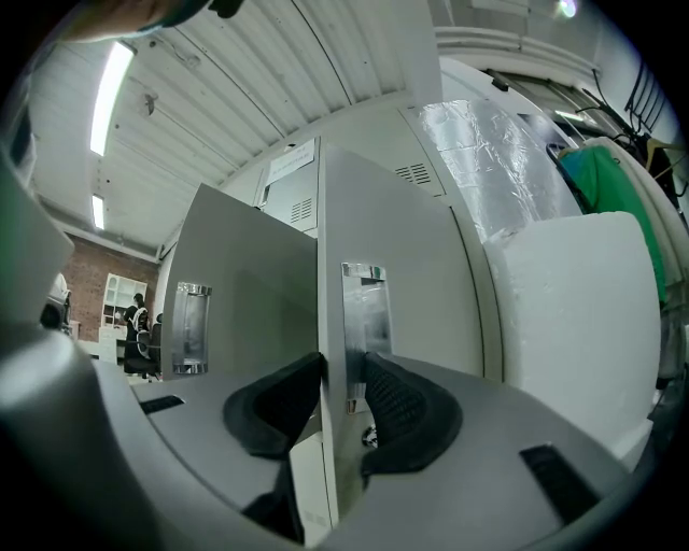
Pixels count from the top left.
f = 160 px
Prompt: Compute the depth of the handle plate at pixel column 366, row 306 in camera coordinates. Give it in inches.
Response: 4.6

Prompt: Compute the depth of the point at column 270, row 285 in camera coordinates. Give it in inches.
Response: 10.0

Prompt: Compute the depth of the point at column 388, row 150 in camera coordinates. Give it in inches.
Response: 14.2

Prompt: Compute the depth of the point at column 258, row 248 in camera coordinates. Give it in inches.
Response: 9.7

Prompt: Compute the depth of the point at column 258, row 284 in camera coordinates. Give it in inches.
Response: 9.3

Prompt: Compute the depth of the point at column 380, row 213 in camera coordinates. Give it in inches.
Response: 5.6

